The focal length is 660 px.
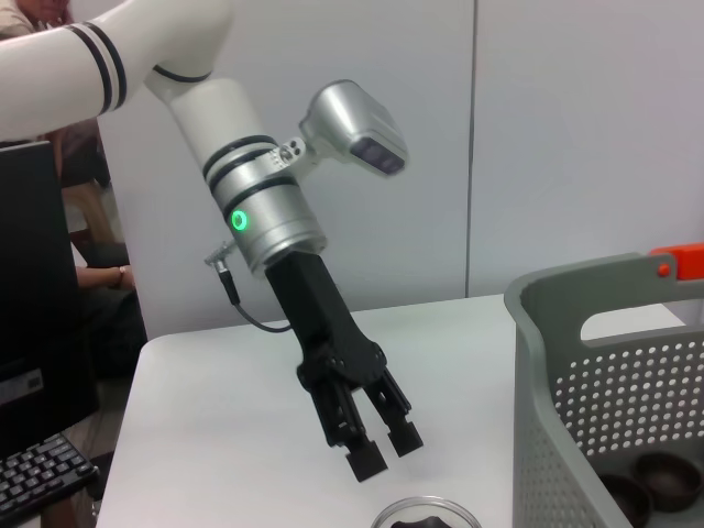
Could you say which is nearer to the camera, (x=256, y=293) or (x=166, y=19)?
(x=166, y=19)

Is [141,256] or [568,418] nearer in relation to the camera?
[568,418]

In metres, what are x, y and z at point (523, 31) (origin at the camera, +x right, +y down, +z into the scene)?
(0.174, -0.251, 0.711)

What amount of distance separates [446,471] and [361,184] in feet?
1.14

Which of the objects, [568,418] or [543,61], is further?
[543,61]

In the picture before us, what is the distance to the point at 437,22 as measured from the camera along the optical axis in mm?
696

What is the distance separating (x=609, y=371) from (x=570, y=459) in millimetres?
168

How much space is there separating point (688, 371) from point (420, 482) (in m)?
0.22

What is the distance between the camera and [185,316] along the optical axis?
0.81m

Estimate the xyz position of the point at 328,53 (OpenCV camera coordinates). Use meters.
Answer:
(-0.032, -0.224, 0.696)

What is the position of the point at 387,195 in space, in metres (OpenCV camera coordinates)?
(0.033, -0.085, 0.772)

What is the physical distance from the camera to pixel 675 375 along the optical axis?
49.8cm

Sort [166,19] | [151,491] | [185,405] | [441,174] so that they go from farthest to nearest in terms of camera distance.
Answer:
1. [441,174]
2. [185,405]
3. [151,491]
4. [166,19]

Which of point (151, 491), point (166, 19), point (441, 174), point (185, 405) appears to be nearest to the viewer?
point (166, 19)

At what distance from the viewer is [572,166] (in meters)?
0.79

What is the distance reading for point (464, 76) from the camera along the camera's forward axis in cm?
72.3

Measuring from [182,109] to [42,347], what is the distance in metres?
0.39

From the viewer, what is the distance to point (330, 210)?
771mm

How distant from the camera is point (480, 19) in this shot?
0.70m

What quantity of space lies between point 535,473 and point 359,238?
42.4 cm

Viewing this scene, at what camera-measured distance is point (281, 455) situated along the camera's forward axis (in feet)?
1.88

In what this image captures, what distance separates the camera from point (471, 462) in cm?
55.1

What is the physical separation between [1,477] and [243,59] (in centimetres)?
60.1
